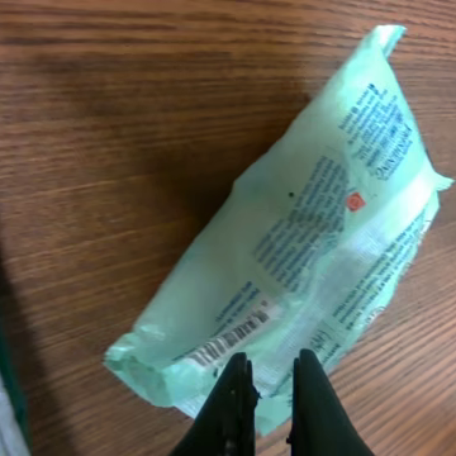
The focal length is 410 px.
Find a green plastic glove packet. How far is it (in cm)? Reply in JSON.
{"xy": [278, 289], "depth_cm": 11.3}
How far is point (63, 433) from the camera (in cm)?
11.7
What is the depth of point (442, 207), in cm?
21.1
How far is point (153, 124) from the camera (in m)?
0.115
